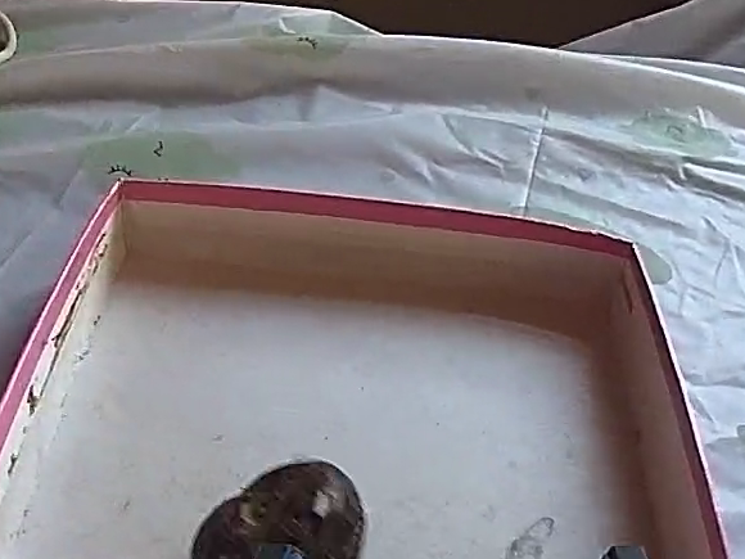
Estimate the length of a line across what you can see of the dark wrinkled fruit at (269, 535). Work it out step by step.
True size ≈ 4.1 cm
Opposite edges: (195, 536), (363, 534)
Size in the image = √((363 − 195)² + (536 − 534)²) = 168 px
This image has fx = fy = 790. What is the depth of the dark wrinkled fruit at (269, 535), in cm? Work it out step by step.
Distance from the camera = focal length × true size / size in the image = 790 × 4.1 / 168 = 19.3 cm
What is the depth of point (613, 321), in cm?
27.3
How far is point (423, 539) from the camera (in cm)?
20.9
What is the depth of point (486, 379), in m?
0.254
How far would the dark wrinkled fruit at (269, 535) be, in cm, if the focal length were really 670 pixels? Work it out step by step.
Distance from the camera = focal length × true size / size in the image = 670 × 4.1 / 168 = 16.4 cm
